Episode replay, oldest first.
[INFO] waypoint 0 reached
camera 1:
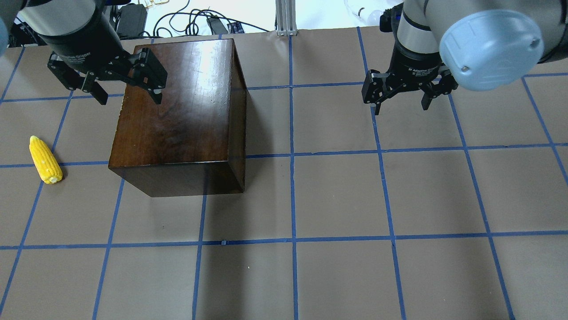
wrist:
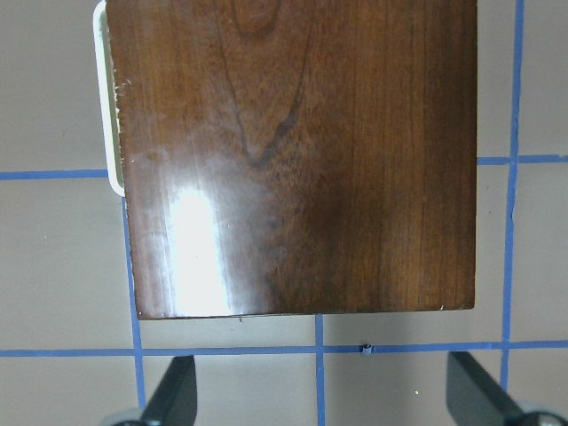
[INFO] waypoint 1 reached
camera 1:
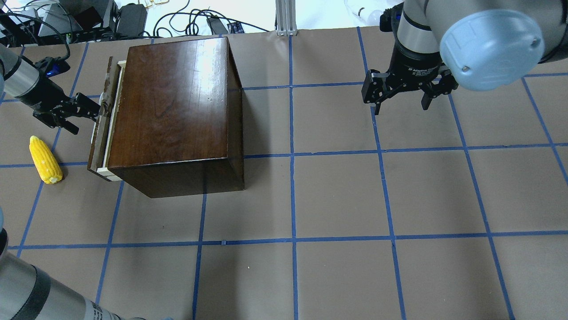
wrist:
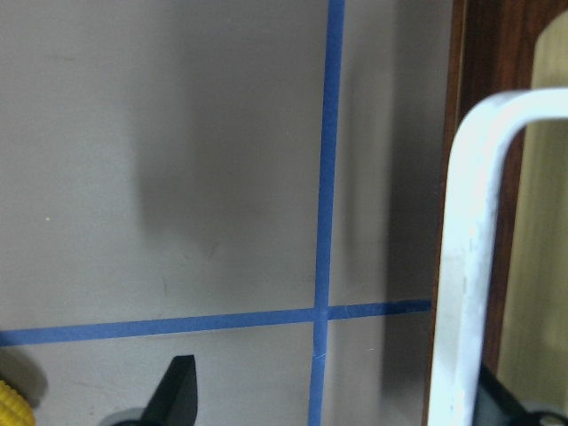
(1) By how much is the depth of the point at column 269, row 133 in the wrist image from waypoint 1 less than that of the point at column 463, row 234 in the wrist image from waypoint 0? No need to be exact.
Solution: 2 inches
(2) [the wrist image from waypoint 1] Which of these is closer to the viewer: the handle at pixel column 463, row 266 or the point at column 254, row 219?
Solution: The handle at pixel column 463, row 266
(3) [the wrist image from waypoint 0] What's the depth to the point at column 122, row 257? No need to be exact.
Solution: 21 inches
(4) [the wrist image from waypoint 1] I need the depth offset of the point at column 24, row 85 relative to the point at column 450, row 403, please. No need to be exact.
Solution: 3 inches
